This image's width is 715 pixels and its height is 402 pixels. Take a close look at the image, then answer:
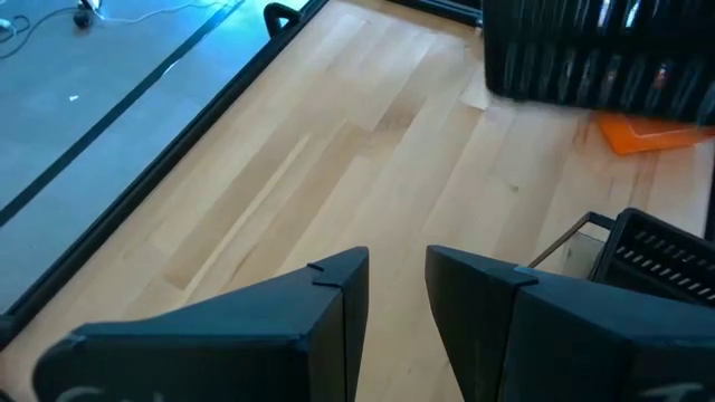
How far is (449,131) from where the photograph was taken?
0.583 metres

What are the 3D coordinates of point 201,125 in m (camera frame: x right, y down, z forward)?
(-0.261, -0.130, 0.593)

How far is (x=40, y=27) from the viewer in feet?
7.036

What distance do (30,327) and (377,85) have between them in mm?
605

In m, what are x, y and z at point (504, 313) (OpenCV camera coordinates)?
(0.027, 0.021, 0.068)

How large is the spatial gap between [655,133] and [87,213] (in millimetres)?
1904

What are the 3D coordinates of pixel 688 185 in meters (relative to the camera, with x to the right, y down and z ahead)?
(0.483, -0.027, 0.526)

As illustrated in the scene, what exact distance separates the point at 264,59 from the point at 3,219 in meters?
1.643

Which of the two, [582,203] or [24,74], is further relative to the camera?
[24,74]

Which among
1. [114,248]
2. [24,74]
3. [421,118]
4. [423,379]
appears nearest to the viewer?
[423,379]

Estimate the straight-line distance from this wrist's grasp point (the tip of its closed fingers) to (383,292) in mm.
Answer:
371

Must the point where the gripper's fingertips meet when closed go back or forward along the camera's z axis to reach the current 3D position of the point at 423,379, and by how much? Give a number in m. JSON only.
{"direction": "forward", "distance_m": 0.310}

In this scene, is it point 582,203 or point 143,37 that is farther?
point 143,37

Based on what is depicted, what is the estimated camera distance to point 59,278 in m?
0.474

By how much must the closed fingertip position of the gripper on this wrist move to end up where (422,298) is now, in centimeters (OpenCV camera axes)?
(7.0, 10.2, 35.3)

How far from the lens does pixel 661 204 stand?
51.2 cm

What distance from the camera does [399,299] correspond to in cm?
46.2

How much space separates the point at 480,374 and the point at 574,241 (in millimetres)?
318

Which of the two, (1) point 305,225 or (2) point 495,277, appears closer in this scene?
(2) point 495,277

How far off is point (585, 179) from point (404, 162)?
27.0 centimetres

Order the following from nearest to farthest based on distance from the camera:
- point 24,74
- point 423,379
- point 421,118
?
point 423,379
point 421,118
point 24,74

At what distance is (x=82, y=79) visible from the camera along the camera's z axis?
1.936 meters

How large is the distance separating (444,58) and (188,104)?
1581 mm

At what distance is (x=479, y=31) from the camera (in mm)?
690

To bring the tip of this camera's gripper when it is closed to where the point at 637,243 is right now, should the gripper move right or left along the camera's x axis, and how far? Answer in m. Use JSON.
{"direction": "right", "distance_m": 0.219}

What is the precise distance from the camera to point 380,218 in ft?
1.692

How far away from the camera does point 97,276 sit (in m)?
0.484
